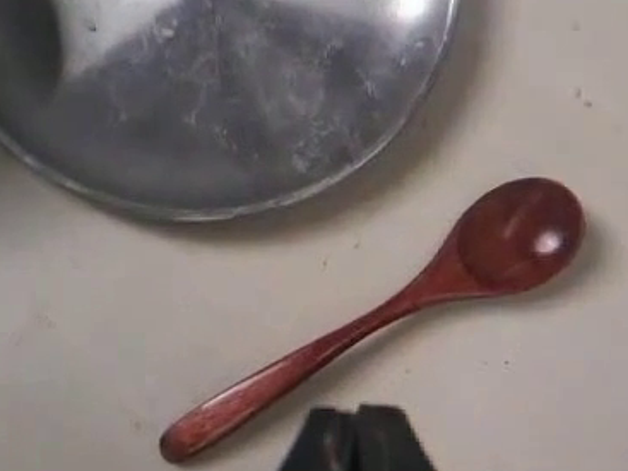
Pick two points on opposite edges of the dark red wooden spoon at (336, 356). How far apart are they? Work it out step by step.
Real size ≈ 17.4 cm
Edges: (179, 462), (575, 198)
Apparent size = √((575 − 179)² + (462 − 198)²) = 476 px
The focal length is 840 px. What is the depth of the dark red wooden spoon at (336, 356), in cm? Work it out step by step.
Depth = focal length × real size ÷ apparent size = 840 × 17.4 ÷ 476 = 30.7 cm
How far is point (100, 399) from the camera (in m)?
0.308
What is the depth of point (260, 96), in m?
0.329
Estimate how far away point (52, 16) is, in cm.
33.0
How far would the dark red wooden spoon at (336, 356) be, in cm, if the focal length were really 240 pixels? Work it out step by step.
Depth = focal length × real size ÷ apparent size = 240 × 17.4 ÷ 476 = 8.8 cm
